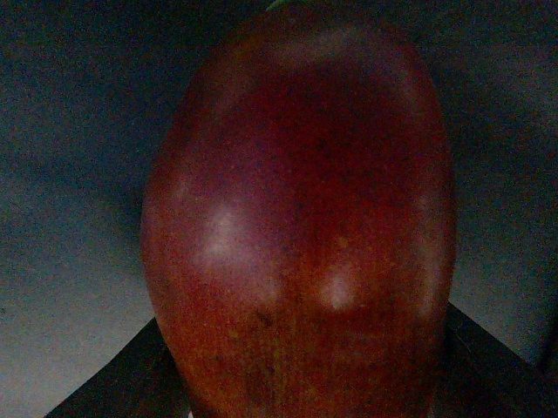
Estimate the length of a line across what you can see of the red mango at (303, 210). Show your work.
Physical size ≈ 6.4 cm
Opposite edges: (143, 210), (454, 210)
Size in pixels = 454 − 143 = 311 px
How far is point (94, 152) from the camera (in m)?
0.11
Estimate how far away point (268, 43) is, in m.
0.07
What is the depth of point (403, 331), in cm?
6.4
